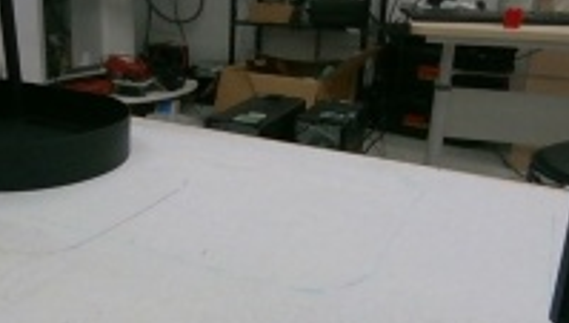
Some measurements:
If I drew a straight line from the spot at column 101, row 32 to the spot at column 504, row 127, how long would it be?
a. 94 cm
b. 198 cm
b
For this image, determine the depth of the spot at column 170, row 178.
a. 66 cm
b. 39 cm
c. 23 cm
d. 111 cm
b
distance from camera to the spot at column 393, row 78?
a. 59 cm
b. 100 cm
c. 170 cm
d. 287 cm
d
